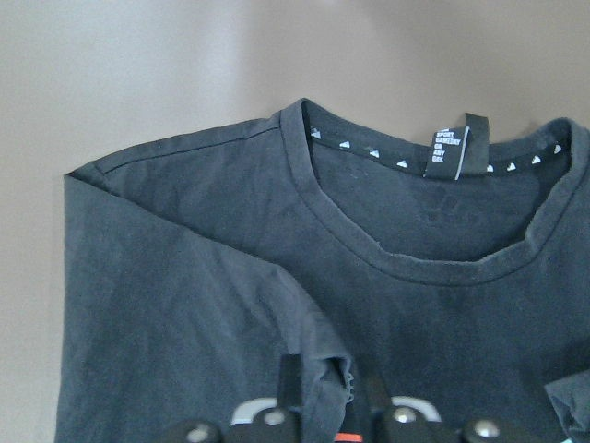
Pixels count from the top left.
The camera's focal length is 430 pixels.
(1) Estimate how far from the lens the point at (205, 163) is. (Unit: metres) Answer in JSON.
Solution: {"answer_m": 0.281}
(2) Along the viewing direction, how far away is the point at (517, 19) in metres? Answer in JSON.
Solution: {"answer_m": 0.356}
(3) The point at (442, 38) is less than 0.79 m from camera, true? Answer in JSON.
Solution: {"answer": true}
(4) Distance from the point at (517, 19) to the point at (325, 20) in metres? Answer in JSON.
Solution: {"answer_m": 0.163}
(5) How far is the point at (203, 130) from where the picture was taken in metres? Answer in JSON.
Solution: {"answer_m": 0.303}
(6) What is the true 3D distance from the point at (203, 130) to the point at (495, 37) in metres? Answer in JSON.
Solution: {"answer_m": 0.248}
